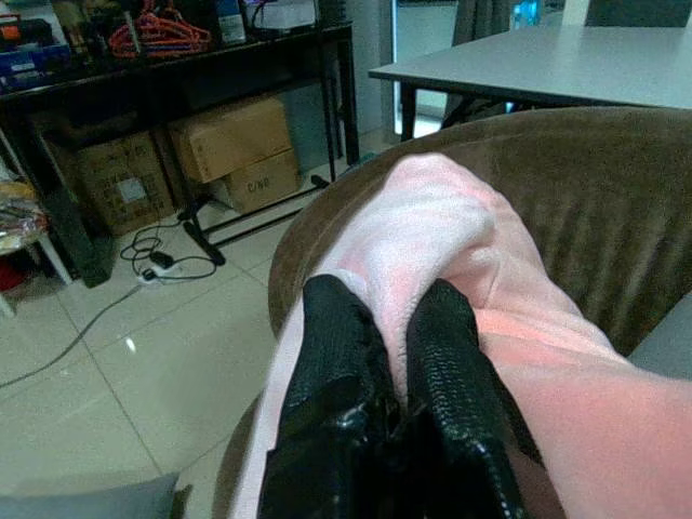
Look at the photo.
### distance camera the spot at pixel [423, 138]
~678 mm.

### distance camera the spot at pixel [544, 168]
~592 mm.

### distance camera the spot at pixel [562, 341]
~116 mm.

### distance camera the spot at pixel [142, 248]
~1813 mm.

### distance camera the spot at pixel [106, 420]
~1150 mm.

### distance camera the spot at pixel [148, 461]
~1044 mm.

